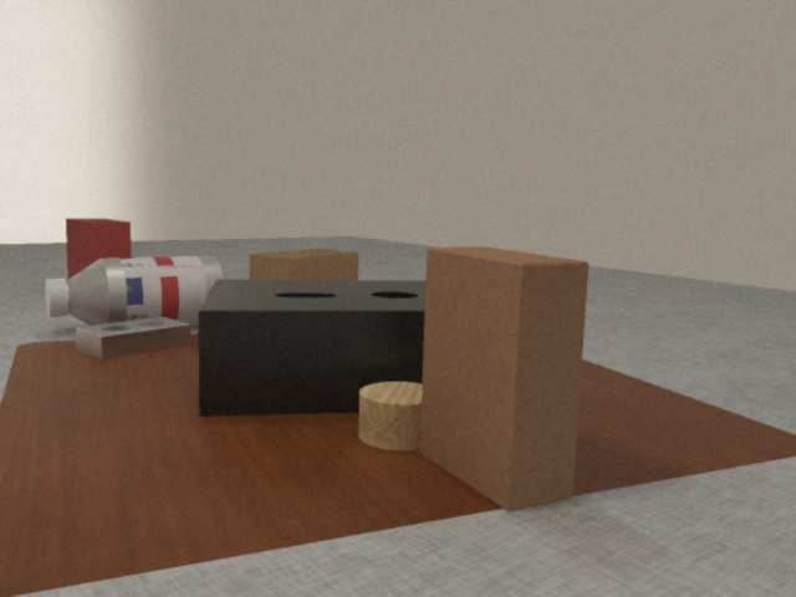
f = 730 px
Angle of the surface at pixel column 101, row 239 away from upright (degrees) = 0 deg
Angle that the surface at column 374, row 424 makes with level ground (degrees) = 90 deg
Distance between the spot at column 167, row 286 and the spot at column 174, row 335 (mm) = 61 millimetres
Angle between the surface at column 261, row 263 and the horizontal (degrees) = 89 deg
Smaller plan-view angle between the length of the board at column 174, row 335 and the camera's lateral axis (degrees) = 48 deg
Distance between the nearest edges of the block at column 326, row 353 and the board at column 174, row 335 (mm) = 51 millimetres
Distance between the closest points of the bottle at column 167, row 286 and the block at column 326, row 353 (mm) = 99 millimetres
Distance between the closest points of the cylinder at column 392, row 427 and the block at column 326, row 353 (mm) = 19 millimetres
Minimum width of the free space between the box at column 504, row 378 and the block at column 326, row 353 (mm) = 55 millimetres
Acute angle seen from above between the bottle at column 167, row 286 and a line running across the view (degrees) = 32 deg
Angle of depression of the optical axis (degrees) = 9 deg
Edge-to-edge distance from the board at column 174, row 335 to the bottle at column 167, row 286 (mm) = 12 millimetres
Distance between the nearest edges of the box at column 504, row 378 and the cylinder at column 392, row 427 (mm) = 6 millimetres
